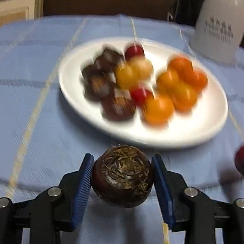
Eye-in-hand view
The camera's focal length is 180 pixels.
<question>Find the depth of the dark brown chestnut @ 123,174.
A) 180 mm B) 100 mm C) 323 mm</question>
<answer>B</answer>
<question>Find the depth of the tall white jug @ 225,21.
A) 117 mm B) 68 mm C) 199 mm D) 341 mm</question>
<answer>D</answer>
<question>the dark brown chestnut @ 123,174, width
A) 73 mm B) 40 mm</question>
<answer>B</answer>
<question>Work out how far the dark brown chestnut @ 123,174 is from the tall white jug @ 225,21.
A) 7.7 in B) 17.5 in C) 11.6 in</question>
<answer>B</answer>
